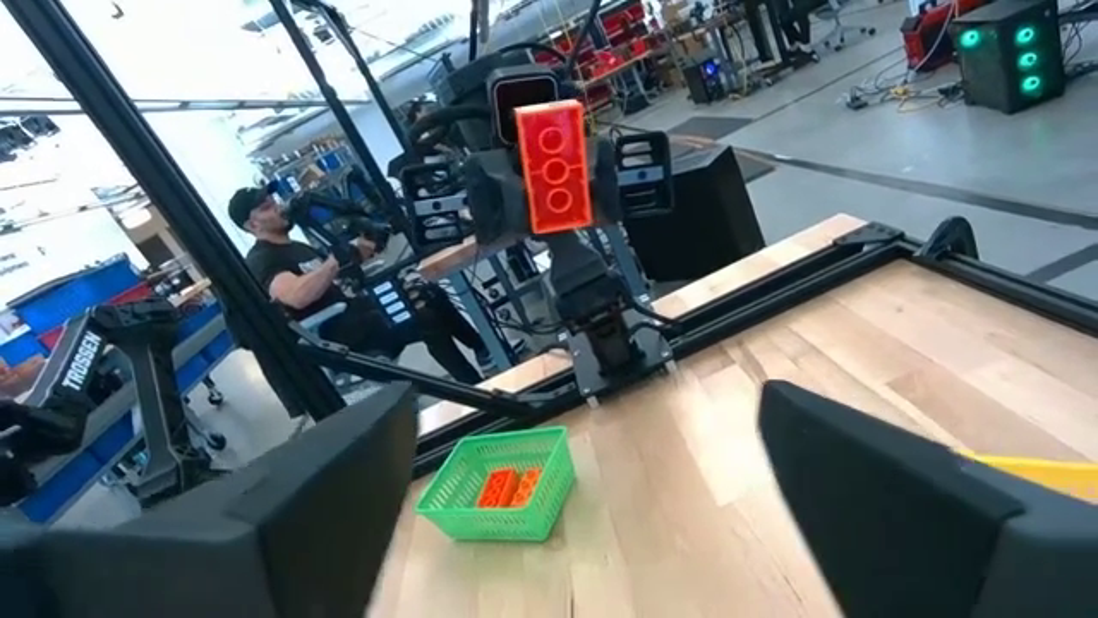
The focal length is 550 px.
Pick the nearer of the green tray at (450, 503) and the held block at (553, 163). the held block
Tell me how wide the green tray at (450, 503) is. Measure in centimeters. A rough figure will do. around 16 centimeters
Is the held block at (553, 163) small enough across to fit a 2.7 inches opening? yes
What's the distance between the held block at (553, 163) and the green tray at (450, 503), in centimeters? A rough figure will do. around 43 centimeters
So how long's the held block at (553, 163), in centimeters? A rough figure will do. around 7 centimeters
